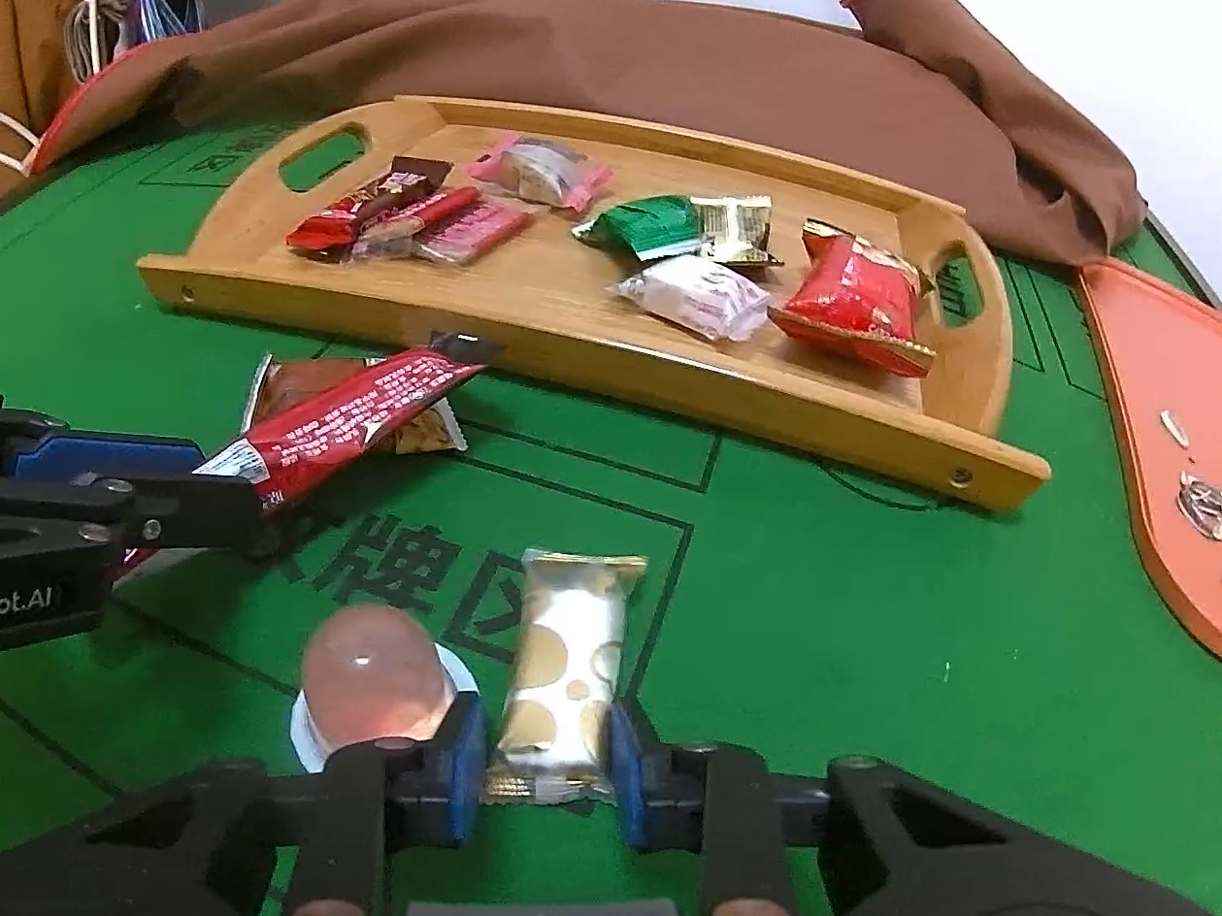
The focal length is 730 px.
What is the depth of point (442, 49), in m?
0.427
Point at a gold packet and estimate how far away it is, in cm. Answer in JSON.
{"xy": [553, 757], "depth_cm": 14.4}
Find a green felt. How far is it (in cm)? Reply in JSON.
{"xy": [818, 612], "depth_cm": 19.9}
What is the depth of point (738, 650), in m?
0.191
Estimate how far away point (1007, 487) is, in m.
0.212
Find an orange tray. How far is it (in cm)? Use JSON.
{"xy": [1125, 301], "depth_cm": 35.2}
